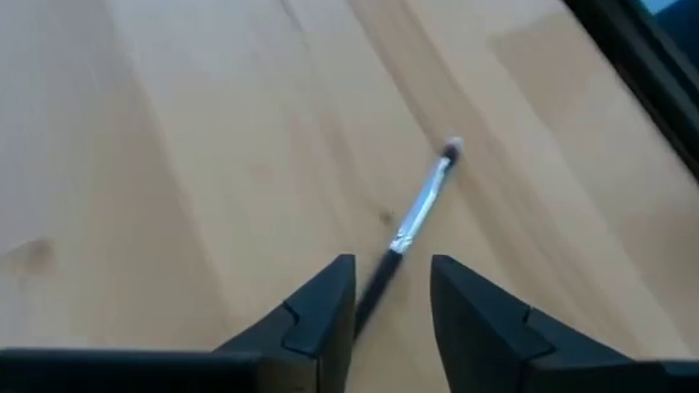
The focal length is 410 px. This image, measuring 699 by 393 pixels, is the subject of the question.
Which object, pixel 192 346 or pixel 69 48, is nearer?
pixel 192 346

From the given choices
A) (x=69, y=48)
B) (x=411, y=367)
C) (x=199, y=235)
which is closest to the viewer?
(x=411, y=367)

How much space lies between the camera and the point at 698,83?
0.551 ft

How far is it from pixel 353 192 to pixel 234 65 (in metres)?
0.075

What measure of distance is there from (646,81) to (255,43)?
0.169m

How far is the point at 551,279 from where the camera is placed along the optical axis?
0.477ft

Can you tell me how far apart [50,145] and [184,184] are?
56mm

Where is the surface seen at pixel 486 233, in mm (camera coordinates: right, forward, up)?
(51, 151, -14)

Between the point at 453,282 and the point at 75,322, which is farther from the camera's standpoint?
the point at 75,322

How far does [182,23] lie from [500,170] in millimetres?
149

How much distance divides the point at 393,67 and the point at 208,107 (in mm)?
78

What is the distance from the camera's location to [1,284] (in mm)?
141

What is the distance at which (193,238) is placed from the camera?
0.485 ft

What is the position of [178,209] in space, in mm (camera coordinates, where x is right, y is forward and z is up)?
(-63, 151, -5)

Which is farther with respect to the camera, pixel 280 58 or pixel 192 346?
pixel 280 58

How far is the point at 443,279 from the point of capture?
0.292 ft

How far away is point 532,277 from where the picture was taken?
14.6 centimetres

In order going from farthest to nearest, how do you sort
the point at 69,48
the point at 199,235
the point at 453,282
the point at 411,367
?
the point at 69,48
the point at 199,235
the point at 411,367
the point at 453,282

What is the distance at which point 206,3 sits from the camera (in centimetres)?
18.4

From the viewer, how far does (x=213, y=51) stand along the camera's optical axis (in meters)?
0.176

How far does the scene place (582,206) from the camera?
0.510 feet

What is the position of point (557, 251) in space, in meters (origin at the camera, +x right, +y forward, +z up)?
(0.076, 0.149, -0.020)

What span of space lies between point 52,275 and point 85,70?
85 millimetres
